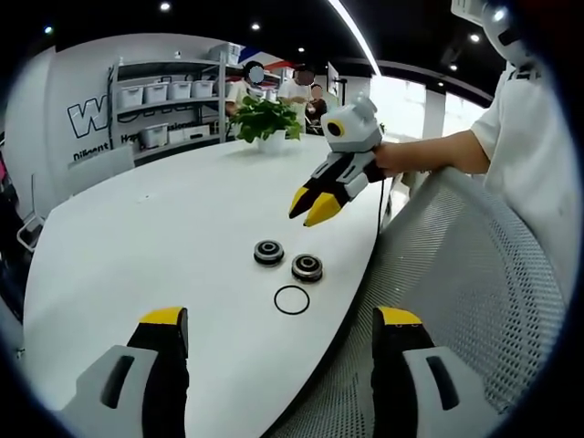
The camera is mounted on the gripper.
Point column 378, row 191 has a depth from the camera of 56 cm.
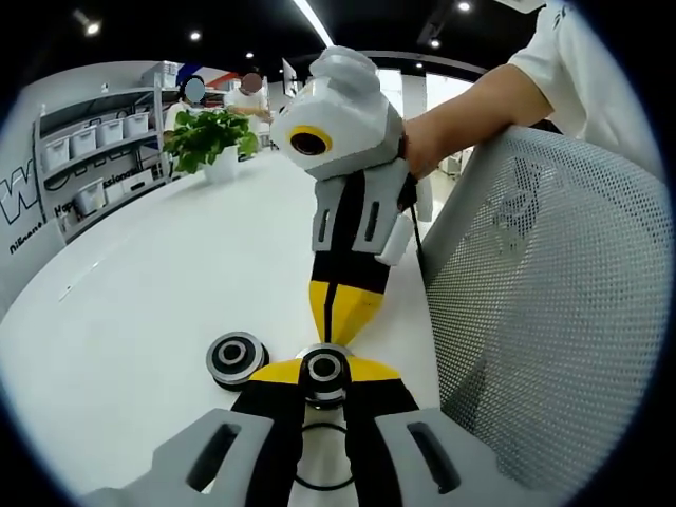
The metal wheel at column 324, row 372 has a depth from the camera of 12 cm.
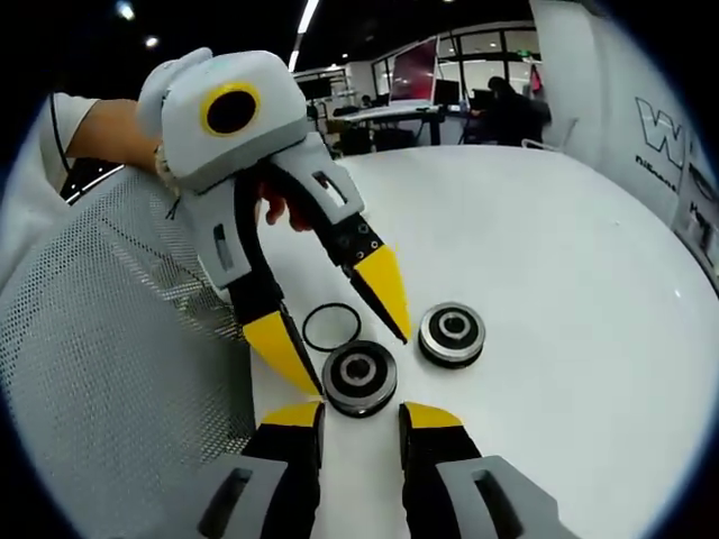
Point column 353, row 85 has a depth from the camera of 333 cm.
